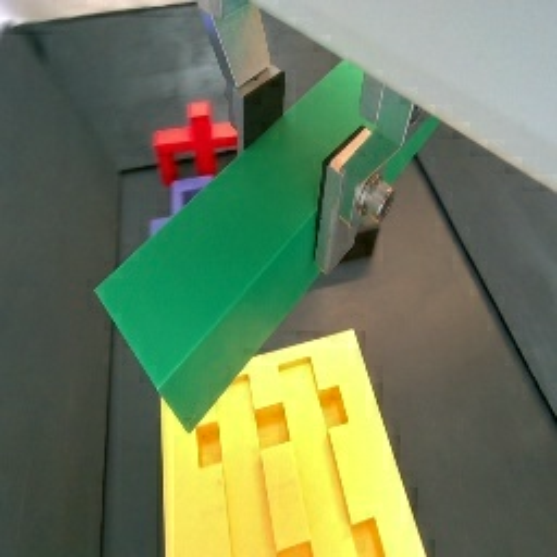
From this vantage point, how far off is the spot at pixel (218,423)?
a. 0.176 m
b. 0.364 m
b. 0.364 m
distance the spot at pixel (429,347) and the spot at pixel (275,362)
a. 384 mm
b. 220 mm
b. 220 mm
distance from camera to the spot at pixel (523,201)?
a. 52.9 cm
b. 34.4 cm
a. 52.9 cm
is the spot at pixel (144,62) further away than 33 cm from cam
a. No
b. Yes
b. Yes
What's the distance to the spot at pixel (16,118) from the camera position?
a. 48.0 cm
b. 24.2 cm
a. 48.0 cm
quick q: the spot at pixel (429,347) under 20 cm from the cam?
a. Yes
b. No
b. No
